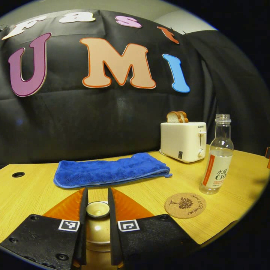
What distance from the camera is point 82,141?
1.463 ft

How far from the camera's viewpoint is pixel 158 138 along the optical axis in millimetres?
590

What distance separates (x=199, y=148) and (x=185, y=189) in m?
0.20

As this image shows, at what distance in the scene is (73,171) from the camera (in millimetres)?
295

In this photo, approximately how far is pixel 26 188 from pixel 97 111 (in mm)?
390

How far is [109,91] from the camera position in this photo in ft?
1.44

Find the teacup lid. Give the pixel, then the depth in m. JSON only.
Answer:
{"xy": [98, 209], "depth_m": 0.101}

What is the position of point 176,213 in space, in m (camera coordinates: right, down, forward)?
(0.091, 0.156, 0.167)

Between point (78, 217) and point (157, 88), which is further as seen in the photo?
point (157, 88)

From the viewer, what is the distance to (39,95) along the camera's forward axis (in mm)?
326

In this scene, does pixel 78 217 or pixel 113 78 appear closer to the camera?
pixel 78 217

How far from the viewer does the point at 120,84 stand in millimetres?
446

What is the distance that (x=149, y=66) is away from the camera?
49.4 centimetres

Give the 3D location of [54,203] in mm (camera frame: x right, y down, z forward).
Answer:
(-156, 168, 176)

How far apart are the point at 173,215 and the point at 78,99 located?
0.48m

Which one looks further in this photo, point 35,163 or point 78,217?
point 35,163

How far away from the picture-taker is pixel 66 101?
38.0cm

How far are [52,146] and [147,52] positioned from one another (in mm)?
672
